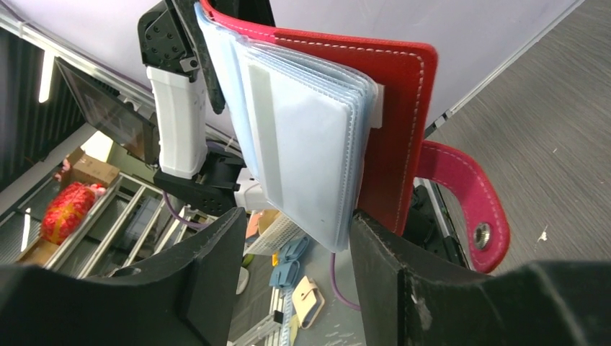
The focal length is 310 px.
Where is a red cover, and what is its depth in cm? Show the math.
Location: (68, 207)
Edge pixels: (51, 202), (79, 222)
Apparent size = √((79 - 51)² + (222 - 202)²) = 34 px
Physical size ≈ 37.6 cm
Distance = focal length · physical size / apparent size = 310 · 37.6 / 34 = 342.8 cm
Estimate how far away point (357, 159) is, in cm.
11.0
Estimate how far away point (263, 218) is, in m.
1.048
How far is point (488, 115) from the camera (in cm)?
53.8
